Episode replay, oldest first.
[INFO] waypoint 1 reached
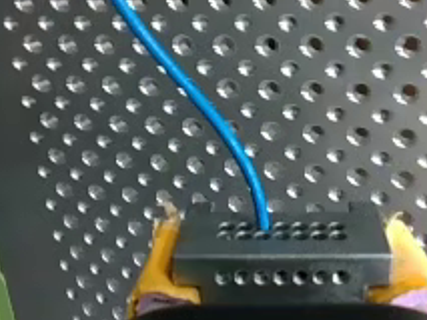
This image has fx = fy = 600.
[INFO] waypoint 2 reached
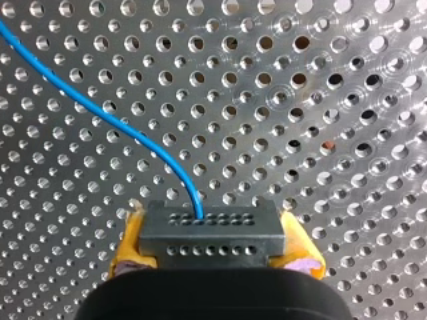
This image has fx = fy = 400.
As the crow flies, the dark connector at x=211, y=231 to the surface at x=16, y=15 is 22 cm.
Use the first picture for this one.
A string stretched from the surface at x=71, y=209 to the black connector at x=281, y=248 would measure 25 cm.
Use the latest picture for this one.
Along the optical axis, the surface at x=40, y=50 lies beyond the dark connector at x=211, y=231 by 15 cm.
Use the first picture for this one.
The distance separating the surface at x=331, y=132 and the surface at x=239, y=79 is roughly 5 cm.
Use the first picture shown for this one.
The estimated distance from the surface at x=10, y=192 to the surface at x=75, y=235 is 4 cm.
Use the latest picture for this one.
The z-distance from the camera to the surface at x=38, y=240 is 32 cm.
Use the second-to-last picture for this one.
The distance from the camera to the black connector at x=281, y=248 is 11 cm.
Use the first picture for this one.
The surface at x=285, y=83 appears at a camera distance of 26 cm.
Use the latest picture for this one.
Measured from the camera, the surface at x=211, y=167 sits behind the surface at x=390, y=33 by 5 cm.
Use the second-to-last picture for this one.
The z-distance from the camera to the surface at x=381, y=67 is 25 cm.
